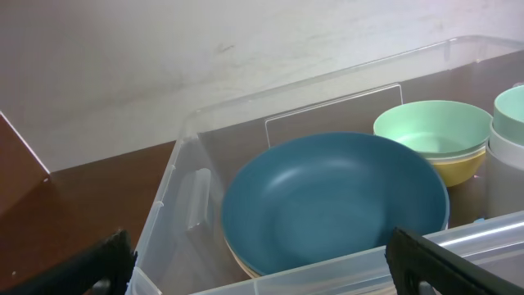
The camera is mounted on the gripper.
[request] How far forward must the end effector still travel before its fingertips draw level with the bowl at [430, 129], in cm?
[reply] 26.4 centimeters from the fingertips.
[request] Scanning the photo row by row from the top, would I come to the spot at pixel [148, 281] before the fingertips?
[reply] No.
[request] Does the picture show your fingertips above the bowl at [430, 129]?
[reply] No.
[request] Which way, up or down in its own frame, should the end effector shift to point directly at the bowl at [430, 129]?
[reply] You'd move down.
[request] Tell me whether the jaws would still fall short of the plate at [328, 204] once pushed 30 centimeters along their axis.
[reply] No.
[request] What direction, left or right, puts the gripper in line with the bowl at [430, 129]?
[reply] I'd say right.
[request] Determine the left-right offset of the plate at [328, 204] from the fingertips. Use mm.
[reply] Should be 73 millimeters right.
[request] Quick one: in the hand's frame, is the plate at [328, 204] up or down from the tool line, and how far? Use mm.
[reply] Go 114 millimeters down.
